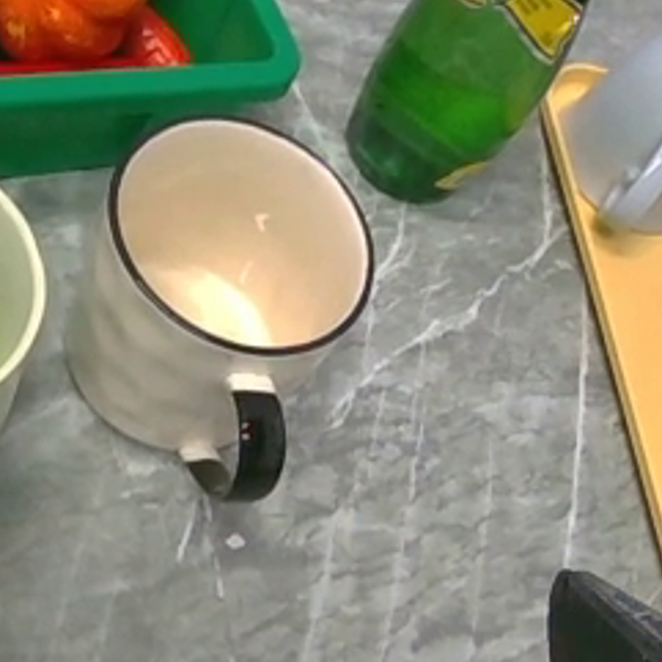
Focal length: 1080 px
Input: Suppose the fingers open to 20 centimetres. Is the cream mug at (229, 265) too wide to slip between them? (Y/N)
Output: N
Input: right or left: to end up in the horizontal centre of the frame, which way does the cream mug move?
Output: Right
